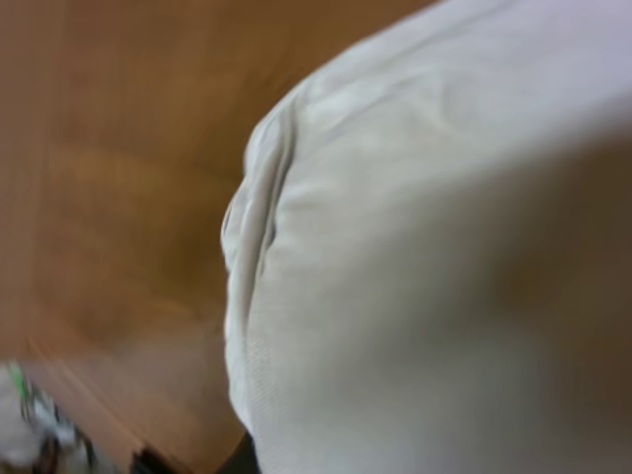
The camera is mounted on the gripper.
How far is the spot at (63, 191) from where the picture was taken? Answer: 715 mm
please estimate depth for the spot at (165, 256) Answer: 550 mm
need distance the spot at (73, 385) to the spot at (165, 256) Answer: 313 mm
